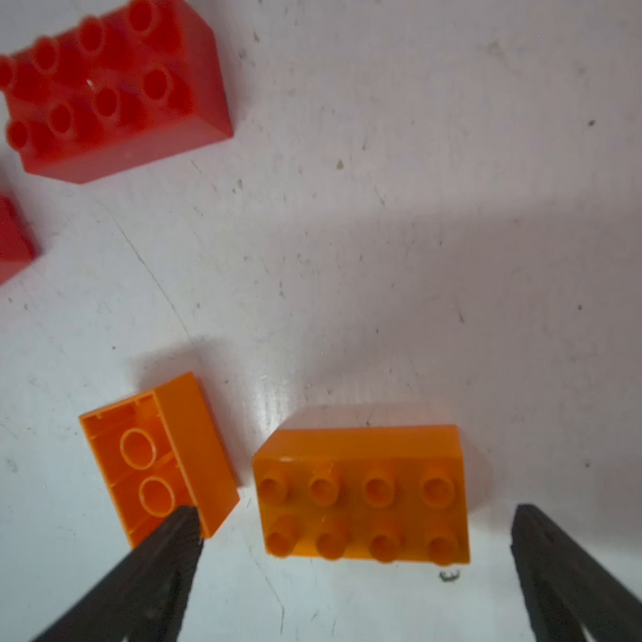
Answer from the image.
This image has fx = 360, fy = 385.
For the orange brick near column 359, row 491 to have a smaller x coordinate than the studs-up red lego near column 113, row 92, which way must the x-axis increase across the image: left or right?
left
To get the studs-up red lego near column 113, row 92 sliding toward the orange brick near column 359, row 491, which side of it do I hit, left or right, camera view?
left
In top-left-origin pixel coordinates, is the y of the studs-up red lego near column 113, row 92 minus the y of the orange brick near column 359, row 491 positive or negative?
negative
